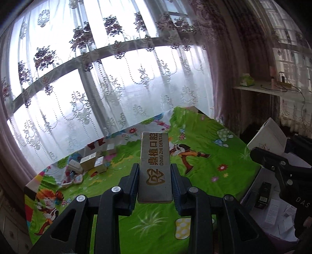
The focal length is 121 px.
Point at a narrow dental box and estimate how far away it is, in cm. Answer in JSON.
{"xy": [155, 168], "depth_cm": 11.0}
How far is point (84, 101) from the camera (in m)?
0.60
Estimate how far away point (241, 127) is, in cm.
110.6
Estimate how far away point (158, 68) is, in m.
0.71
